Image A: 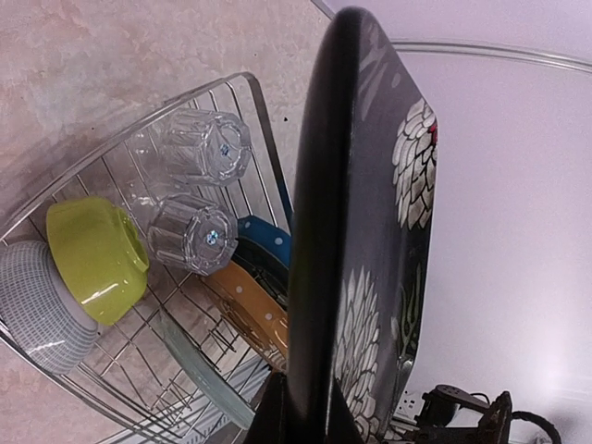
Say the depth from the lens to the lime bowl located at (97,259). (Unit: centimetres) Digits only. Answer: 20.1
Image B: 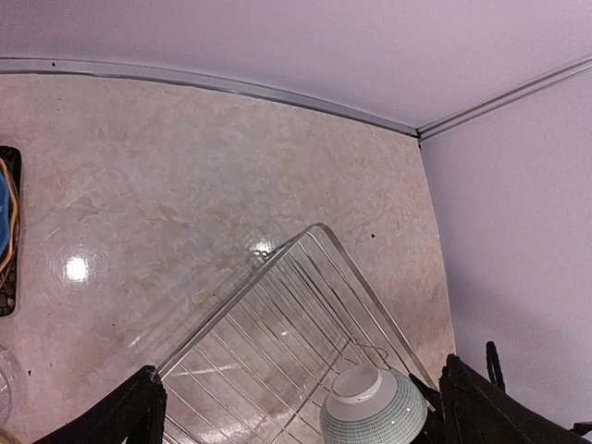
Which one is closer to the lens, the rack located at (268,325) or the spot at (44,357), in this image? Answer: spot at (44,357)
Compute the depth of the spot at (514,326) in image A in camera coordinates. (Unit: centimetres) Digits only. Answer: 65.6
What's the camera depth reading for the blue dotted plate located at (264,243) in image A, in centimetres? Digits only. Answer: 35.6
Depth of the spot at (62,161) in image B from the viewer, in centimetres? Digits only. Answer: 32.8
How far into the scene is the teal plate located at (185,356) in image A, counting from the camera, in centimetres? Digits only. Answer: 27.1
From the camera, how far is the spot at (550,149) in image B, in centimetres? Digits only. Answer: 60.6
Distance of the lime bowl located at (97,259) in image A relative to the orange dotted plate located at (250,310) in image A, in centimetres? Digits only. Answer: 15.5
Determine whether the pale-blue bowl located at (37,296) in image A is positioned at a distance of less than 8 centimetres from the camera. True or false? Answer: False.
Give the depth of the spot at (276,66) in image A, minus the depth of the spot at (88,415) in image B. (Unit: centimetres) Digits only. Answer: 43.2
